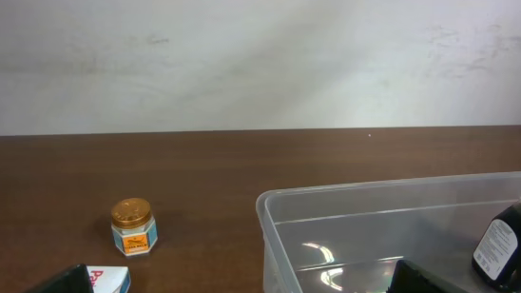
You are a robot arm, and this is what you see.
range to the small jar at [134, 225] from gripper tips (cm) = 23.7
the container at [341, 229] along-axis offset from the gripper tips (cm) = 17.0
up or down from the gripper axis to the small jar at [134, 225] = down
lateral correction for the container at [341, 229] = right
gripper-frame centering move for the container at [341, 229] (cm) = 9.3 to the right, then 11.1 down
